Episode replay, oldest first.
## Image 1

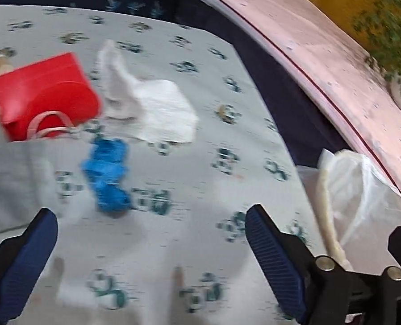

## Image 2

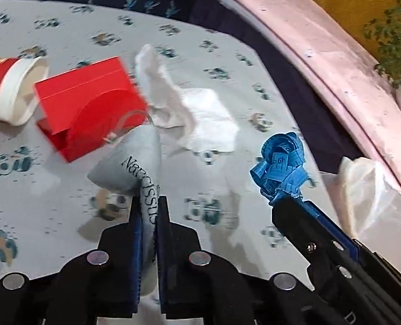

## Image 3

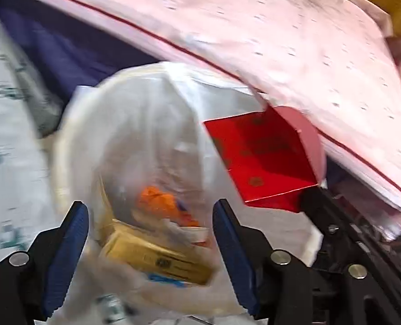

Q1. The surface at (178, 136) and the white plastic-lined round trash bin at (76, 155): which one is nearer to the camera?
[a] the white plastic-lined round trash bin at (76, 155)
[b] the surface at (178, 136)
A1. [a]

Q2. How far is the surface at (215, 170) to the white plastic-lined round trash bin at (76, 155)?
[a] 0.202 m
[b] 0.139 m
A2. [a]

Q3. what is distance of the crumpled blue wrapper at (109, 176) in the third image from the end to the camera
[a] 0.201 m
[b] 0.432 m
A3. [a]

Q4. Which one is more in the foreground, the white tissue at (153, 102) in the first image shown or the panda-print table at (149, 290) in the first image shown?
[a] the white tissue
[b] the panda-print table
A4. [b]

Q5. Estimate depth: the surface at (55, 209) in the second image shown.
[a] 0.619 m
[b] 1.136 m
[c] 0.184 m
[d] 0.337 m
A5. [c]

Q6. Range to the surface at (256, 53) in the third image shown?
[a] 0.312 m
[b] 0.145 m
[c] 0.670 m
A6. [a]

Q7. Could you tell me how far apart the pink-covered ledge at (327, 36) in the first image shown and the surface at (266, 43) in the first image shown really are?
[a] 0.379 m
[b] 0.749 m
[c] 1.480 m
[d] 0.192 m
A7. [a]

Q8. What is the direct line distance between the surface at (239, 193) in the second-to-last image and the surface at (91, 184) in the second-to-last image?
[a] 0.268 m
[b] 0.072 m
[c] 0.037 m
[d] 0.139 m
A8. [d]

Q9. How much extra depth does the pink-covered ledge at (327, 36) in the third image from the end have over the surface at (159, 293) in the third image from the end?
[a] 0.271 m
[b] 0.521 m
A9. [b]

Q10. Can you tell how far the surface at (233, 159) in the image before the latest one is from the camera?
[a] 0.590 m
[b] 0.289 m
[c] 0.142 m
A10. [b]

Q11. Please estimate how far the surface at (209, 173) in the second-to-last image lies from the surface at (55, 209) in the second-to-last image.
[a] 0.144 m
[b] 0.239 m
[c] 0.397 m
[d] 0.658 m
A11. [a]

